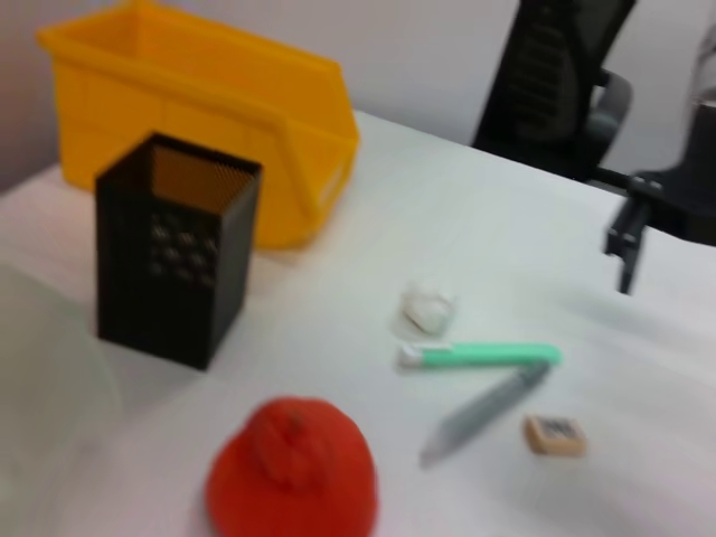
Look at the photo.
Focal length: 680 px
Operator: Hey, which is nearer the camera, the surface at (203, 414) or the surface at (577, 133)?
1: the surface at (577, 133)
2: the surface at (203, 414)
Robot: 2
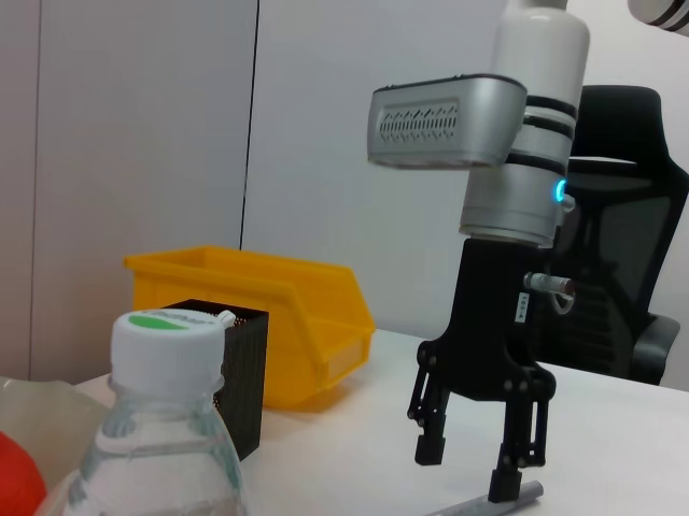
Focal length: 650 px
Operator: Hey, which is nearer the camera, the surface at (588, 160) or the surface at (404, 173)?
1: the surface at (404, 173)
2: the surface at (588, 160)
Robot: 1
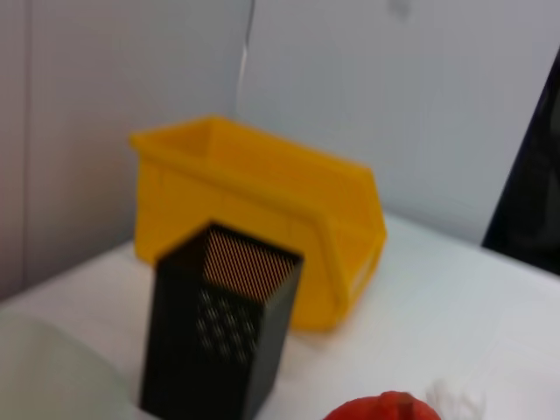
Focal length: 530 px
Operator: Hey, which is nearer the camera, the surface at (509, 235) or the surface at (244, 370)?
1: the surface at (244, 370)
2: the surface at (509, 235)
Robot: 1
